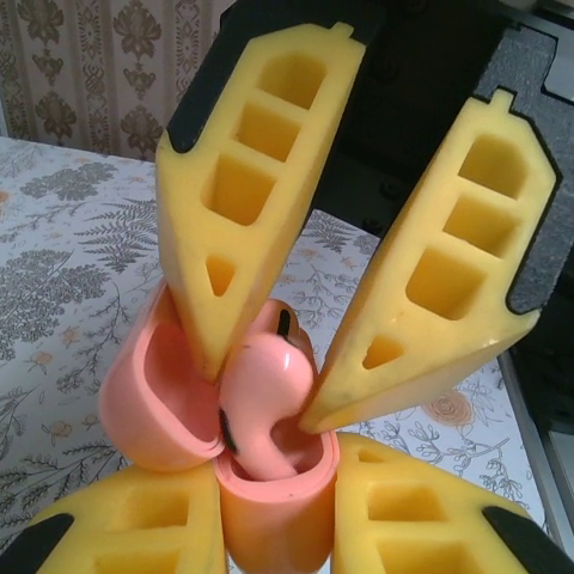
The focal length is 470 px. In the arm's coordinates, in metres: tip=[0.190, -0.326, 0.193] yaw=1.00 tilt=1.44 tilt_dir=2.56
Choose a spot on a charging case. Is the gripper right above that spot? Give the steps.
Charging case: pixel (276, 514)
Where the gripper would land: (277, 458)
Error right in the image: about -0.001 m
Error up in the image: about -0.019 m
Image right, in the arm's axes = (cos(yaw), sin(yaw)) = (cos(1.00), sin(1.00)) = (0.540, 0.841)
Image up, in the arm's axes = (-sin(yaw), cos(yaw)) = (-0.841, 0.540)
Move = error right * image right + error up * image up = -0.001 * (0.540, 0.841) + (-0.019) * (-0.841, 0.540) = (0.015, -0.011) m
New position = tip + move = (0.190, -0.326) + (0.015, -0.011) = (0.205, -0.337) m
Length of the move = sqrt(0.015^2 + (-0.011)^2) = 0.019 m
Lined up (within 0.02 m)? 0.019 < 0.02, so yes
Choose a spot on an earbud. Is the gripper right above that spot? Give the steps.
Earbud: pixel (264, 389)
Where the gripper would land: (277, 458)
Error right in the image: about -0.004 m
Error up in the image: about -0.006 m, after correcting for the viewing angle (in raw pixels, the point is above the landing spot)
Image right, in the arm's axes = (cos(yaw), sin(yaw)) = (cos(1.00), sin(1.00)) = (0.540, 0.841)
Image up, in the arm's axes = (-sin(yaw), cos(yaw)) = (-0.841, 0.540)
Move = error right * image right + error up * image up = -0.004 * (0.540, 0.841) + (-0.006) * (-0.841, 0.540) = (0.003, -0.007) m
New position = tip + move = (0.190, -0.326) + (0.003, -0.007) = (0.193, -0.333) m
Length of the move = sqrt(0.003^2 + (-0.007)^2) = 0.008 m
Lined up (within 0.02 m)? 0.008 < 0.02, so yes
